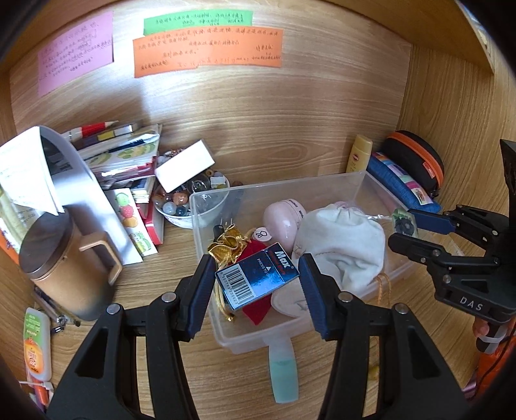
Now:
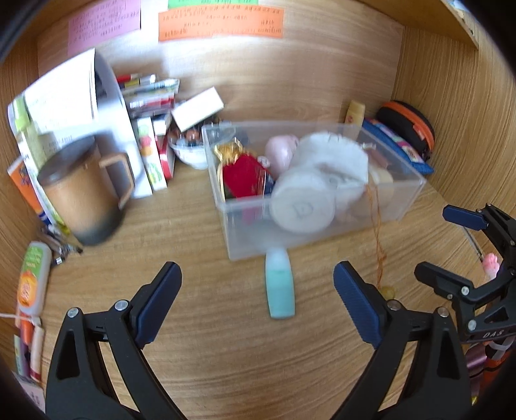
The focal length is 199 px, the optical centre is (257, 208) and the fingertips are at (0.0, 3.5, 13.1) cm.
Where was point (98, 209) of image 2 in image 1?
[87, 293]
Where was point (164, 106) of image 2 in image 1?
[142, 171]
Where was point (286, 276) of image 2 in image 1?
[290, 366]
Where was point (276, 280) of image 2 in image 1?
[280, 371]
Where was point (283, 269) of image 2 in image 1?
[286, 360]
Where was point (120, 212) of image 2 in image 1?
[111, 288]
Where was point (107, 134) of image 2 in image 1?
[83, 206]
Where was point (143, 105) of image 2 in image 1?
[118, 173]
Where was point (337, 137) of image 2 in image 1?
[348, 212]
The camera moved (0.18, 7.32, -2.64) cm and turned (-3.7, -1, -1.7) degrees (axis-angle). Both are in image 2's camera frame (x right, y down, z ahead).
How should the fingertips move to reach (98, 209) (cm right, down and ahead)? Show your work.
Same point in image 1: (87, 293)
Lens distortion: too large to triangulate
Estimated depth ~ 17.0 cm
Right of the camera ~ -18.0 cm
Down from the camera ~ 0.1 cm
Offset = (right, down, depth) - fingertips = (-18.0, 0.1, 17.0) - (0.0, 3.5, 13.1) = (-18.0, -3.4, 3.9) cm
Would closing now pinch that exact spot? no
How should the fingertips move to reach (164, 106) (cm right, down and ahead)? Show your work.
Same point in image 1: (142, 171)
Lens distortion: too large to triangulate
Estimated depth ~ 20.2 cm
Right of the camera ~ -11.5 cm
Down from the camera ~ -12.7 cm
Offset = (right, down, depth) - fingertips = (-11.5, -12.7, 20.2) - (0.0, 3.5, 13.1) = (-11.5, -16.2, 7.1) cm
Would closing now pinch that exact spot? no
